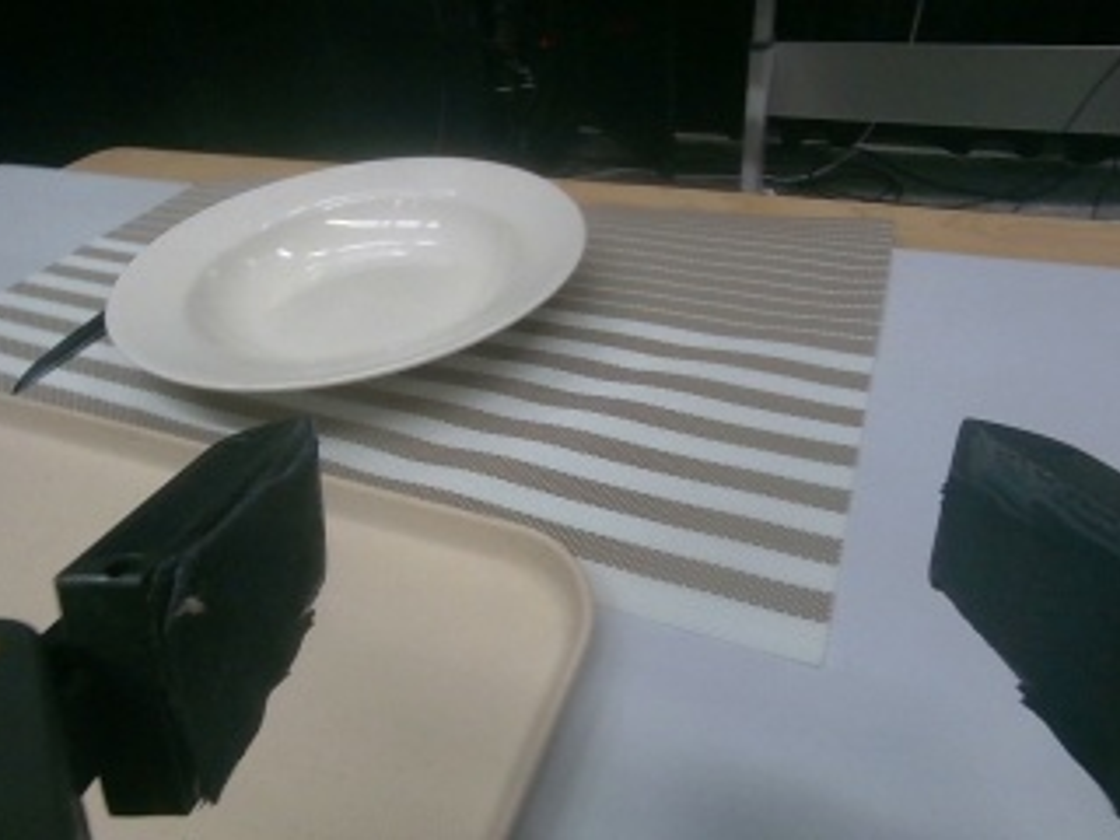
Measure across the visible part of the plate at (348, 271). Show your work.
Actual size ≈ 20.6 cm
Edges: (110, 333), (578, 216)
Size in pixels = √((578 - 110)² + (333 - 216)²) = 482 px
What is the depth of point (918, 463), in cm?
26.1
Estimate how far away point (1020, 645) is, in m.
0.079
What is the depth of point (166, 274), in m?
0.352
